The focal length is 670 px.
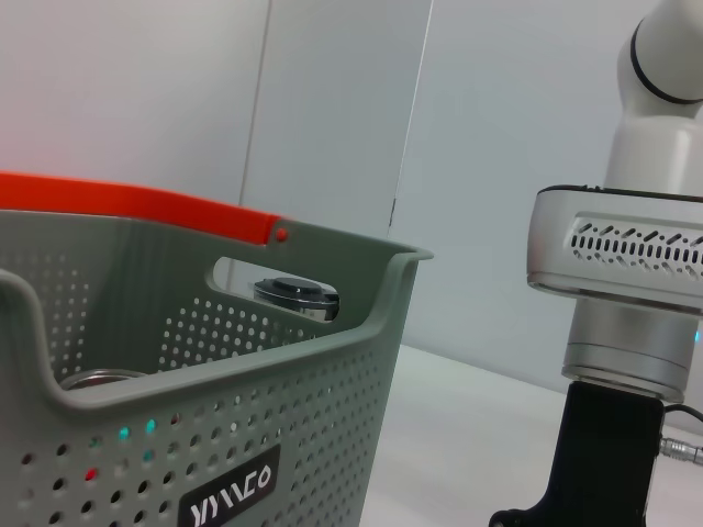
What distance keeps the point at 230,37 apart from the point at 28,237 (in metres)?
0.273

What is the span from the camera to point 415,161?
98.5 centimetres

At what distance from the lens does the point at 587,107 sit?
86.5 cm

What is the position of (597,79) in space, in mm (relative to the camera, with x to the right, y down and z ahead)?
(320, -239, 858)

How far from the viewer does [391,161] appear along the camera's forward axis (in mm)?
967

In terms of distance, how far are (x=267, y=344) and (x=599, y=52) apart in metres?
0.632

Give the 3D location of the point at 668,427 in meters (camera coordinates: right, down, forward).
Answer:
(0.390, 0.194, 0.815)

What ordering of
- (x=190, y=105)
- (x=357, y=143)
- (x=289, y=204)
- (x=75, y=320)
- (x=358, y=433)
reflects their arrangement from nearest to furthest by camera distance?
(x=358, y=433) → (x=75, y=320) → (x=190, y=105) → (x=289, y=204) → (x=357, y=143)

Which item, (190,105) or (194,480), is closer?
(194,480)

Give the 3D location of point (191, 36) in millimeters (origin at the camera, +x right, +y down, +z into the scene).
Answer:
(-128, -193, 562)

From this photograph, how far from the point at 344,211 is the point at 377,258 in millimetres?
459

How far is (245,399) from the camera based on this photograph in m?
0.246

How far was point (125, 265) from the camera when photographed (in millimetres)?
492

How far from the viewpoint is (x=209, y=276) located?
0.491m

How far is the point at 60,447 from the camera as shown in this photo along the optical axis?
184 millimetres

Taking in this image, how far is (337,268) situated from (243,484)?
0.197 m

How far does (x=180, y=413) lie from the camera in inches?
8.60

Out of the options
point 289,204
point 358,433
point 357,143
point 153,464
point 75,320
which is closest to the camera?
point 153,464

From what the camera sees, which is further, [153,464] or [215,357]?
[215,357]

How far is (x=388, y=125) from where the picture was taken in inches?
36.74

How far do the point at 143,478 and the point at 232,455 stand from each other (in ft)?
0.138

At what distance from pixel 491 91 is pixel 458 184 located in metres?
0.134

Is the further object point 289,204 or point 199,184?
point 289,204
